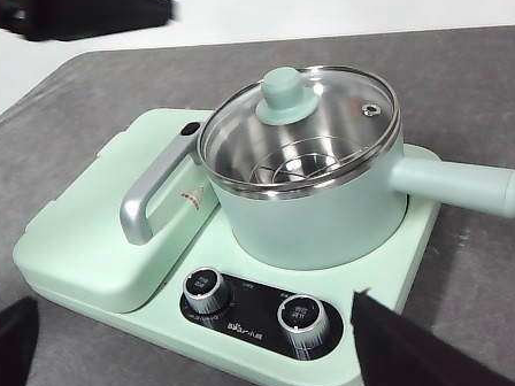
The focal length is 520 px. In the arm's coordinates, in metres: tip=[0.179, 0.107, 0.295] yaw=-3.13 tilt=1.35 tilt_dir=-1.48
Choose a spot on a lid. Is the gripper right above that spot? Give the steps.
Lid: pixel (304, 129)
Where the gripper would land: below the picture
Error right in the picture: about 0.045 m
Error up in the picture: about 0.260 m
Picture right, in the arm's axes = (cos(yaw), sin(yaw)) = (cos(-3.13), sin(-3.13)) = (-1.000, -0.012)
Picture up, in the arm's axes = (-sin(yaw), cos(yaw)) = (0.012, -1.000)
Move = error right * picture right + error up * picture up = 0.045 * (-1.000, -0.012) + 0.260 * (0.012, -1.000) = (-0.042, -0.261) m
Target = tip + move = (0.179, 0.107) + (-0.042, -0.261) = (0.137, -0.154) m
Distance to move = sqrt((-0.042)^2 + (-0.261)^2) = 0.264 m
Lined up (within 0.02 m)? 0.264 >= 0.02, so no
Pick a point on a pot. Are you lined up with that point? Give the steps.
Pot: pixel (312, 175)
Where the gripper would land: below the picture
Error right in the picture: about 0.041 m
Error up in the picture: about 0.227 m
Picture right, in the arm's axes = (cos(yaw), sin(yaw)) = (cos(-3.13), sin(-3.13)) = (-1.000, -0.012)
Picture up, in the arm's axes = (-sin(yaw), cos(yaw)) = (0.012, -1.000)
Move = error right * picture right + error up * picture up = 0.041 * (-1.000, -0.012) + 0.227 * (0.012, -1.000) = (-0.038, -0.227) m
Target = tip + move = (0.179, 0.107) + (-0.038, -0.227) = (0.141, -0.120) m
Distance to move = sqrt((-0.038)^2 + (-0.227)^2) = 0.230 m
Lined up (within 0.02 m)? 0.230 >= 0.02, so no
